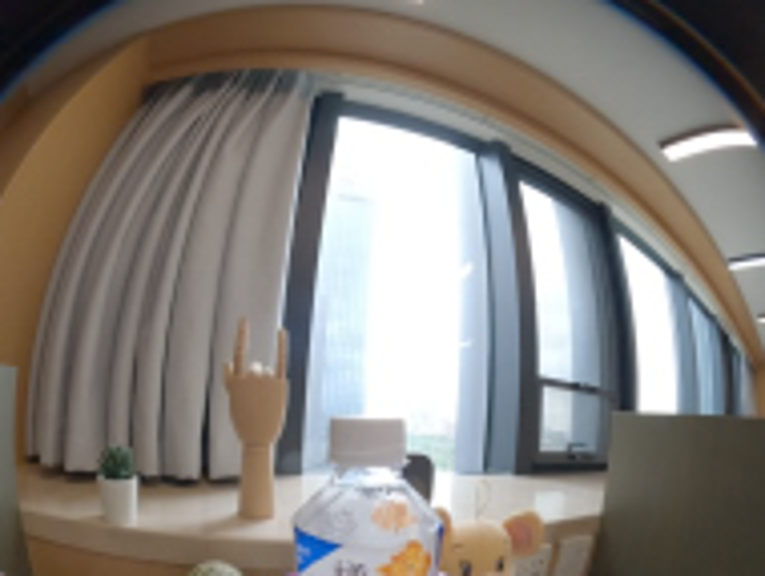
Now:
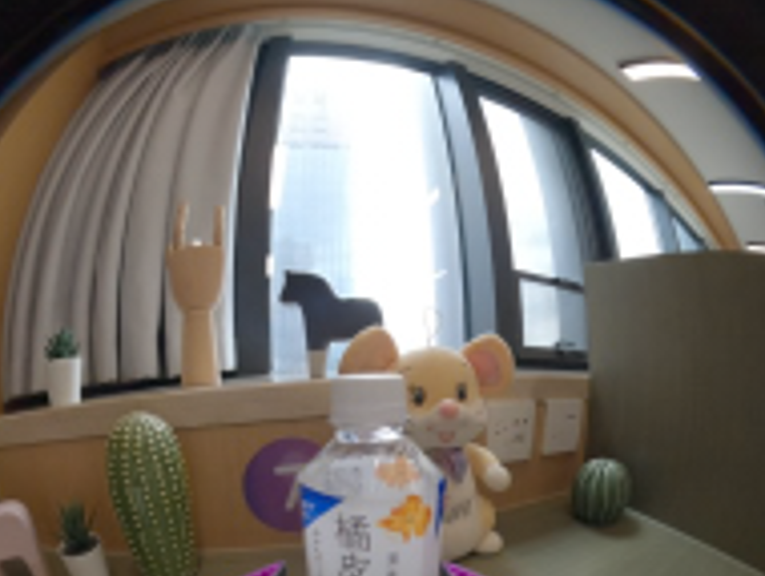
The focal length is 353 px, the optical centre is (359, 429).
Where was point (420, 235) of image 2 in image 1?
[453, 335]
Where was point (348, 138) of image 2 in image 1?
[392, 224]
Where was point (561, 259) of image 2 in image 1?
[581, 357]
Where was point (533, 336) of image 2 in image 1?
[549, 441]
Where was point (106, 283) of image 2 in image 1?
[149, 372]
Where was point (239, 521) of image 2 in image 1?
out of view
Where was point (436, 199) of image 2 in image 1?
[471, 296]
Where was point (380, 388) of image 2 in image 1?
moved
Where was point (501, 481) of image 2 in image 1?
out of view
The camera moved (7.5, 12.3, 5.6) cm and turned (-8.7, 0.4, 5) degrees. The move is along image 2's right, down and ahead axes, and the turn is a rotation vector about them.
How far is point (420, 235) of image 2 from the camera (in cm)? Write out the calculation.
Match in image 1: (453, 335)
Lens distortion: too large to triangulate
Estimated depth: about 102.6 cm
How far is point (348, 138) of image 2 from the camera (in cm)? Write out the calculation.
Match in image 1: (392, 224)
Lens distortion: too large to triangulate
Estimated depth: about 87.0 cm
